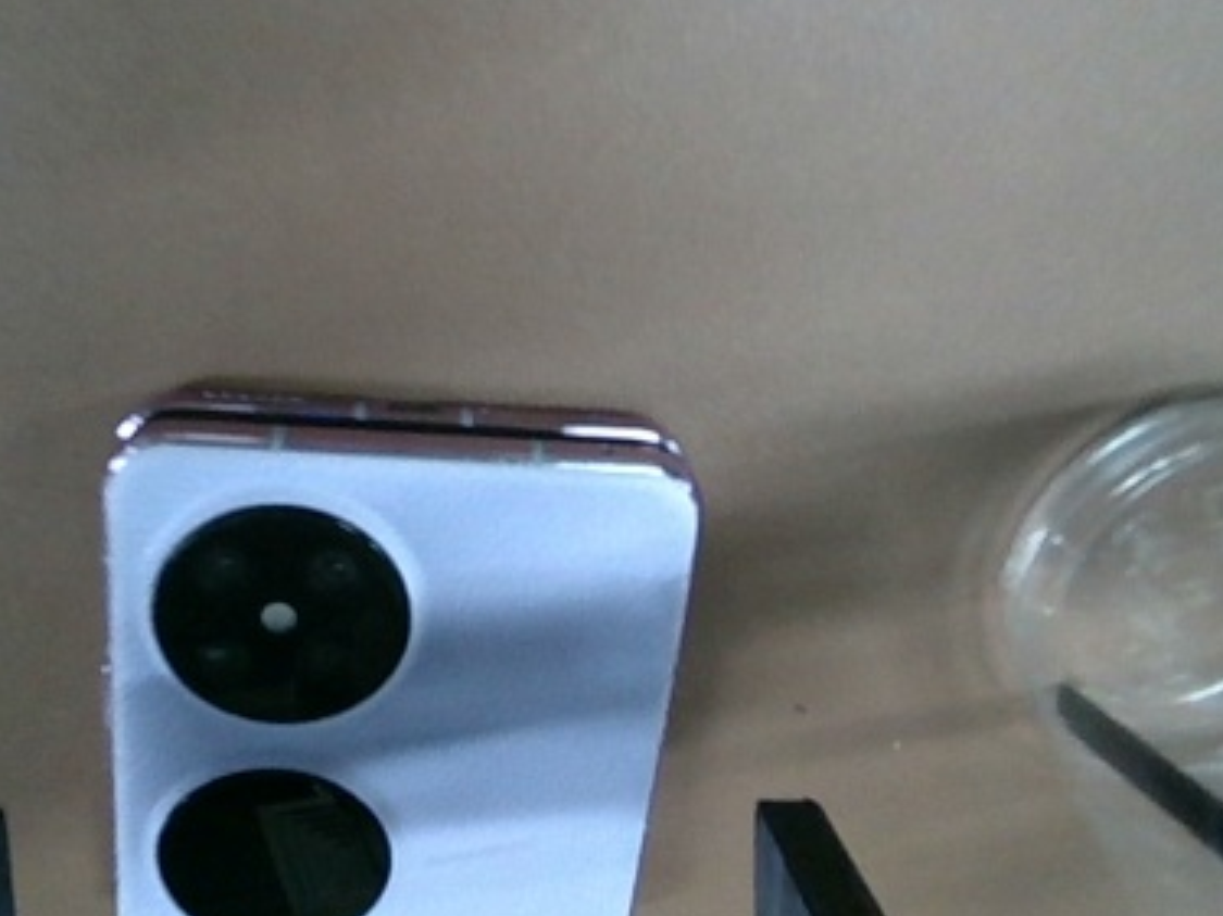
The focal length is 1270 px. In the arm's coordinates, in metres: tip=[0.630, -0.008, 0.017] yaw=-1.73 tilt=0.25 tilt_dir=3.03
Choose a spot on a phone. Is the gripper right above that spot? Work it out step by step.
Phone: pixel (399, 614)
Spot straight below the gripper: (386, 777)
Gap right in the image ≈ 0.003 m
Gap up in the image ≈ 0.027 m
Image right, in the arm's axes = (cos(yaw), sin(yaw)) = (cos(-1.73), sin(-1.73)) = (-0.159, -0.987)
Image up, in the arm's axes = (-sin(yaw), cos(yaw)) = (0.987, -0.159)
Move = gap right · image right + gap up · image up = 0.003 · (-0.159, -0.987) + 0.027 · (0.987, -0.159) = (0.026, -0.007) m
New position = tip + move = (0.630, -0.008) + (0.026, -0.007) = (0.656, -0.015) m
Distance to move = √(0.026² + (-0.007)²) = 0.027 m
Lined up (within 0.02 m)? 0.027 ≥ 0.02, so no
